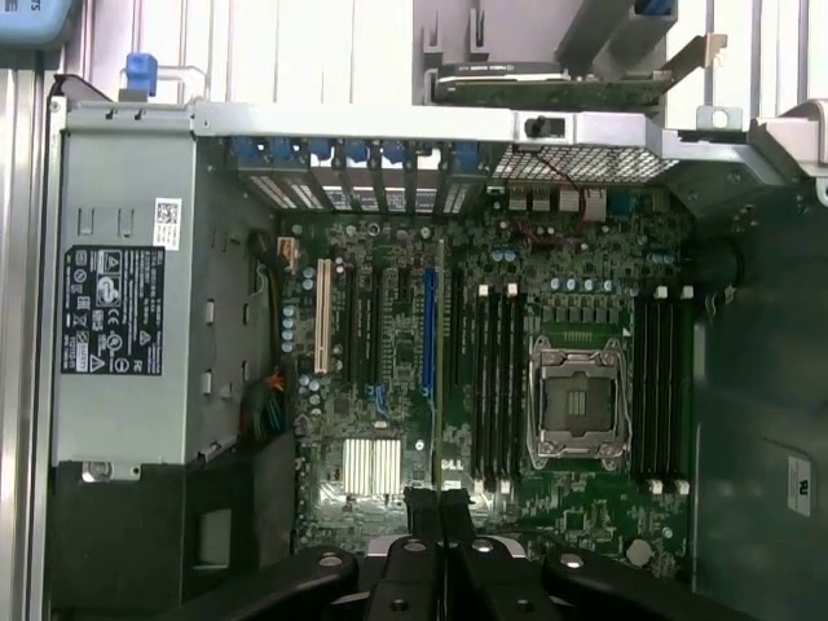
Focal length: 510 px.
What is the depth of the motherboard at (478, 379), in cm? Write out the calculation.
Real span ≈ 30.5 cm
Opposite edges: (294, 378), (688, 382)
Apparent span = √((688 - 294)² + (382 - 378)²) = 394 px
Distance from the camera = focal length · real span / apparent span = 510 · 30.5 / 394 = 39.5 cm
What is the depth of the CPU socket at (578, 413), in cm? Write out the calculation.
Real span ≈ 8.3 cm
Opposite edges: (578, 349), (578, 457)
Apparent span = 457 - 349 = 108 px
Distance from the camera = focal length · real span / apparent span = 510 · 8.3 / 108 = 39.2 cm
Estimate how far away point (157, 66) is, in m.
0.261
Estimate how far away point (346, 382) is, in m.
0.388
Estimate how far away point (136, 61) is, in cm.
25.5
